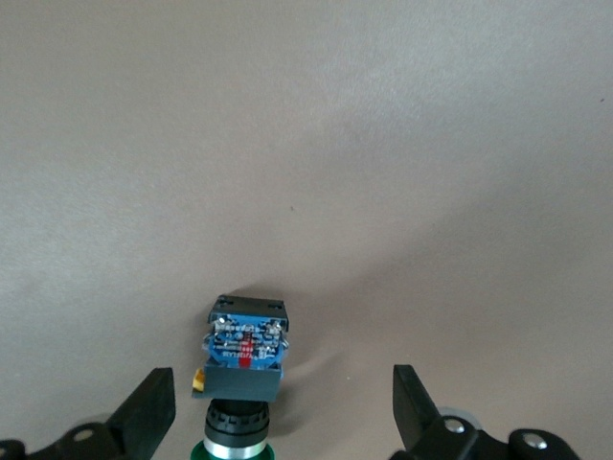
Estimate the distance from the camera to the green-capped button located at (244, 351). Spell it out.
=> Sixteen centimetres
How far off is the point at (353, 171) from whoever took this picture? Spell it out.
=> Eighteen centimetres
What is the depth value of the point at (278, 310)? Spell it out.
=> Seventeen centimetres
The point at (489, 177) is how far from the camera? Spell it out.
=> Nineteen centimetres
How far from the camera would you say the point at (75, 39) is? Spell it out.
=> Sixteen centimetres
